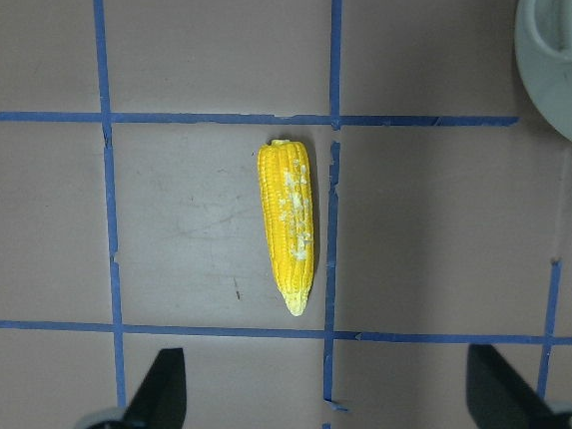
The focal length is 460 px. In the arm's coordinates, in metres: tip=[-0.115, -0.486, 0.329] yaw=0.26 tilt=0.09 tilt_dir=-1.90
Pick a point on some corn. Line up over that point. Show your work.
Corn: pixel (282, 160)
Where the gripper would land: (313, 189)
Offset right in the image ~ -0.031 m
Offset up in the image ~ 0.035 m
Image right, in the arm's axes = (cos(yaw), sin(yaw)) = (cos(0.26), sin(0.26)) = (0.966, 0.257)
Image up, in the arm's axes = (-sin(yaw), cos(yaw)) = (-0.257, 0.966)
Move = offset right * image right + offset up * image up = -0.031 * (0.966, 0.257) + 0.035 * (-0.257, 0.966) = (-0.039, 0.026) m
Goal = tip + move = (-0.115, -0.486) + (-0.039, 0.026) = (-0.154, -0.460) m
Distance to move = sqrt((-0.039)**2 + 0.026**2) = 0.047 m
Lined up before moving (within 0.02 m)? 0.047 >= 0.02, so no
